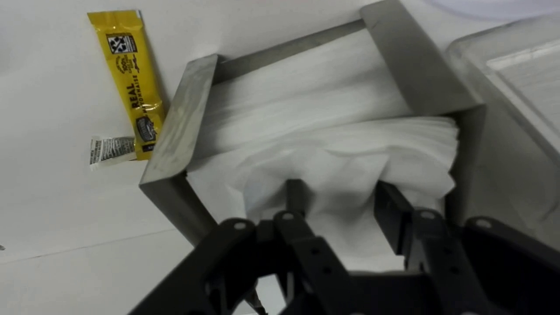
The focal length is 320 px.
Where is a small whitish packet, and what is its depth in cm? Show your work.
Pixel: (111, 150)
Edges: (90, 154), (134, 148)
Apparent size = √((134 − 90)² + (154 − 148)²) = 44 px
Actual size ≈ 3.2 cm
Distance from the camera = focal length × actual size ÷ apparent size = 320 × 3.2 ÷ 44 = 23.3 cm
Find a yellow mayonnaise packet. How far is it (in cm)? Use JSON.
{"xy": [131, 83], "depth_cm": 21.5}
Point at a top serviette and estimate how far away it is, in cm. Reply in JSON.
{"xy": [345, 168], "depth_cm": 14.7}
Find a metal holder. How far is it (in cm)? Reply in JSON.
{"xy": [179, 124], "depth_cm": 16.3}
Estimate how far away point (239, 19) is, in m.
0.198
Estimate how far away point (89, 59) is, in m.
0.212
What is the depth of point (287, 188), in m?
0.152
